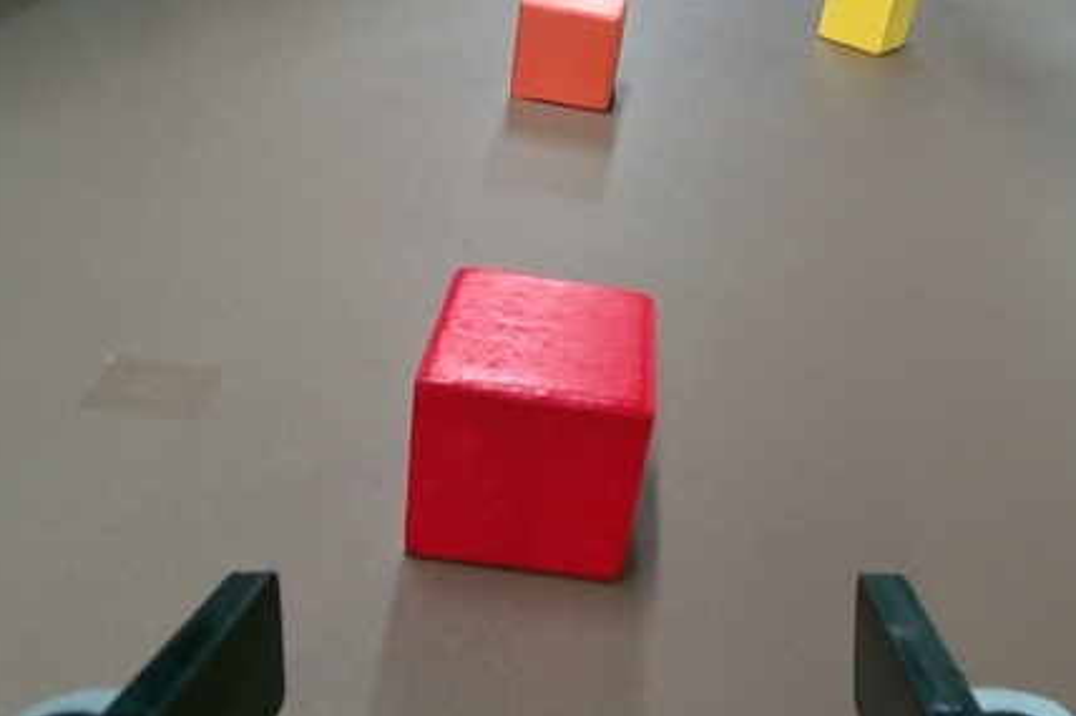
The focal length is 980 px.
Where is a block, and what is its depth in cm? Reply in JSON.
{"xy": [536, 375], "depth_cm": 20.6}
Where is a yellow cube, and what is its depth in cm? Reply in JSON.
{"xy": [871, 3], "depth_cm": 66.9}
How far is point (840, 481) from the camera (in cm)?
26.5
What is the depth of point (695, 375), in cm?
29.9
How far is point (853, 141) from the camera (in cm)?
51.5
